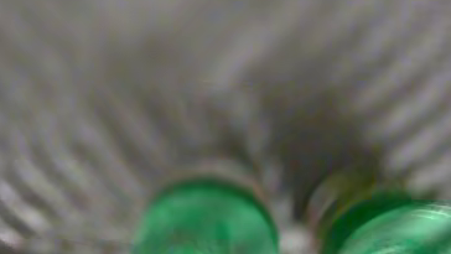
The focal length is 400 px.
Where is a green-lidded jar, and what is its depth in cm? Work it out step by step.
Position in the image: (205, 248)
Endpoints: (133, 249), (278, 249)
Apparent span = 278 − 133 = 145 px
True span ≈ 6.4 cm
Distance from the camera = focal length × true span ÷ apparent span = 400 × 6.4 ÷ 145 = 17.7 cm
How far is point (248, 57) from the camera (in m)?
0.242
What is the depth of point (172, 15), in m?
0.246
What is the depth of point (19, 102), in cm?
27.1
